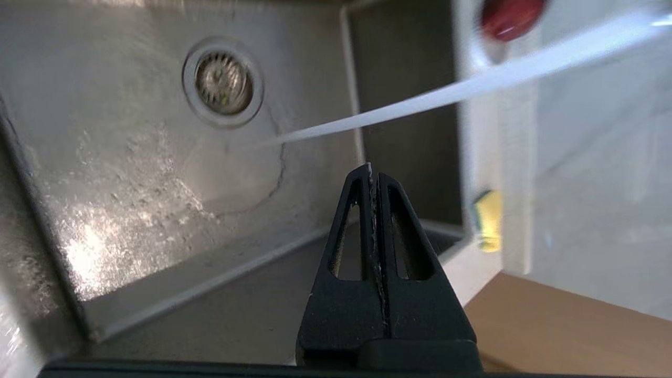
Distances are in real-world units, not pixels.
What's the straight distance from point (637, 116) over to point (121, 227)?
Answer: 67.6cm
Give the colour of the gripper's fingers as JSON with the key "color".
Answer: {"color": "black"}
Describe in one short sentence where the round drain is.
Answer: The round drain is in the bottom of the metal sink.
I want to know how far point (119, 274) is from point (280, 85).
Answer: 34.8cm
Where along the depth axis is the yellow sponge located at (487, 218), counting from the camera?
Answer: 53.5cm
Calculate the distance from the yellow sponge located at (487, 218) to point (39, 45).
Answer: 60.1cm
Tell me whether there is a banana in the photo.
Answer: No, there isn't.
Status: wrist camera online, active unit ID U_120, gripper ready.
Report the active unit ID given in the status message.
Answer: U_120
